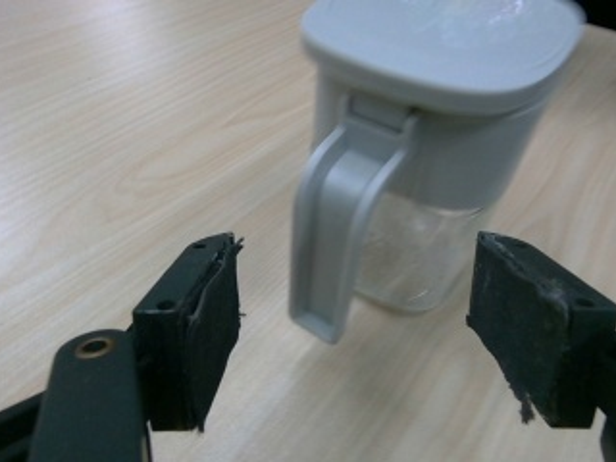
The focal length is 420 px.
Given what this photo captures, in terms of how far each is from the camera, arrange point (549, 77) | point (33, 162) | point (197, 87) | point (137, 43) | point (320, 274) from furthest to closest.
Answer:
point (137, 43)
point (197, 87)
point (33, 162)
point (320, 274)
point (549, 77)

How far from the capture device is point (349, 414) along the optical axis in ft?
0.52

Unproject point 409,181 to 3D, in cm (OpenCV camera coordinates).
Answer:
(3.2, -1.6, 13.1)

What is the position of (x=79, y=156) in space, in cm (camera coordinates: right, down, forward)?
(-13.8, -4.5, 25.8)

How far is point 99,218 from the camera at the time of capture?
224 mm

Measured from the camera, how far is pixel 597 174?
25.1 cm

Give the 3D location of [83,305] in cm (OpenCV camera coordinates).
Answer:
(-10.0, 3.3, 19.0)

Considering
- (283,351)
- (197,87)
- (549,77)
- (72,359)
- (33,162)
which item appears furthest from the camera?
(197,87)

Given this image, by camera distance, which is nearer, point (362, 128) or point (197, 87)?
point (362, 128)

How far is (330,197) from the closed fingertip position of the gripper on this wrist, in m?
0.02

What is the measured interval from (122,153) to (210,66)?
0.395 feet

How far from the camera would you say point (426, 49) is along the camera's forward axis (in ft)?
0.37

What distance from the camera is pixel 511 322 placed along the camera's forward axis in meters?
0.09

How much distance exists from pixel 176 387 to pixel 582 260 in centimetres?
21.2

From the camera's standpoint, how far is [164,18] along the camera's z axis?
0.40 m

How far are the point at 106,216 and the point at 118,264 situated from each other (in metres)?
0.04

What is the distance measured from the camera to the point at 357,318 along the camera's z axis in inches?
7.34

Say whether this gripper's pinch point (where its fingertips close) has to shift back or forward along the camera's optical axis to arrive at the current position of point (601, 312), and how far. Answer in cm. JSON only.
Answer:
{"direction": "back", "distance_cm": 4.6}

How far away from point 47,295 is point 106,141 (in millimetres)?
115

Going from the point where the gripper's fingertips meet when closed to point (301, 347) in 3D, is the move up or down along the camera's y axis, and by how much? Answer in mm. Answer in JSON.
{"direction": "down", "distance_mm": 42}

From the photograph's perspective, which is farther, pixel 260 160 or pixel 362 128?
pixel 260 160

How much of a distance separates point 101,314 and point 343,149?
135 mm

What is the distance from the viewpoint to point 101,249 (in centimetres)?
21.1

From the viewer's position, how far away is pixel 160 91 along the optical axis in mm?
311

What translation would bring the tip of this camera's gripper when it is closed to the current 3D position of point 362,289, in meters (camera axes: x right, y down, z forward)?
(0.011, 0.019, 0.074)

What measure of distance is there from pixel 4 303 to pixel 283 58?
0.870ft
